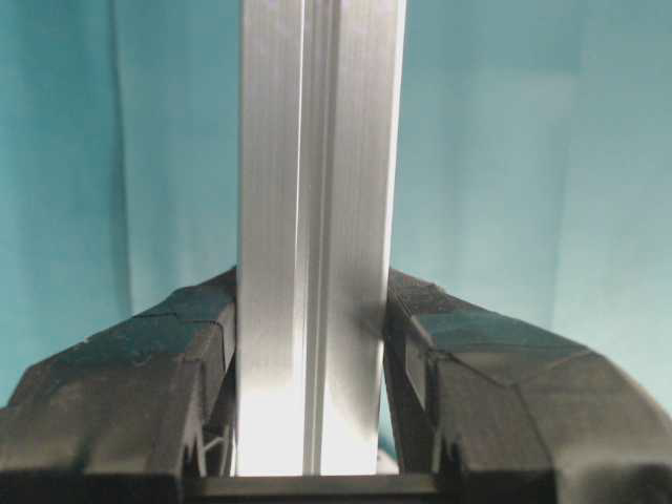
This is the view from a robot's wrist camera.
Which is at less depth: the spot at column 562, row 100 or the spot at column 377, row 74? the spot at column 377, row 74
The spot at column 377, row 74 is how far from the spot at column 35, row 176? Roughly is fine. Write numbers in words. forty-seven centimetres
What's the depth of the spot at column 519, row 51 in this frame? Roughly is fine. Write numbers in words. fifty centimetres
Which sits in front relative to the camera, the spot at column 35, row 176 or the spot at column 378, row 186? the spot at column 378, row 186
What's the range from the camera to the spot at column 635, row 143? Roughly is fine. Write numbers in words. fifty-two centimetres
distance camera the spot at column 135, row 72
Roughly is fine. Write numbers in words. fifty centimetres
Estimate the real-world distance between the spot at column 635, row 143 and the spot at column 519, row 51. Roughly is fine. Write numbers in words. twelve centimetres
